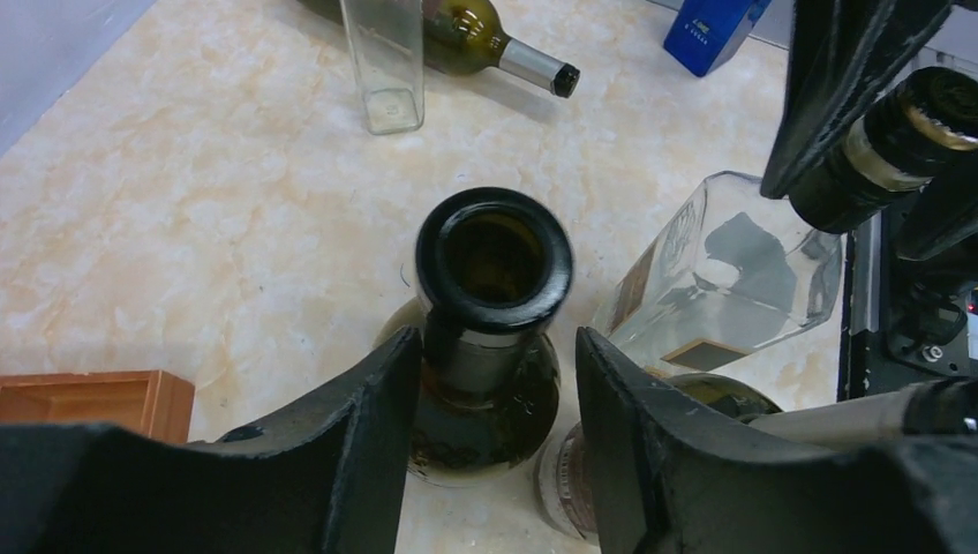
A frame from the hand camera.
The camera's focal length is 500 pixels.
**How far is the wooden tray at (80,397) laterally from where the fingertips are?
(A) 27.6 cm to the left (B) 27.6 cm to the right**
A

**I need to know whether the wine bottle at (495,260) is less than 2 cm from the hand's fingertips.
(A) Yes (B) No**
B

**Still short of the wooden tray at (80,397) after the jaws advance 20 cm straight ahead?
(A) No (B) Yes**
A

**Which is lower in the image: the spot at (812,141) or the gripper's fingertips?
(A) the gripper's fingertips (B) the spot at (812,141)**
A

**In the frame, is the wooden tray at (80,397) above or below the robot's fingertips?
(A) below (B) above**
A

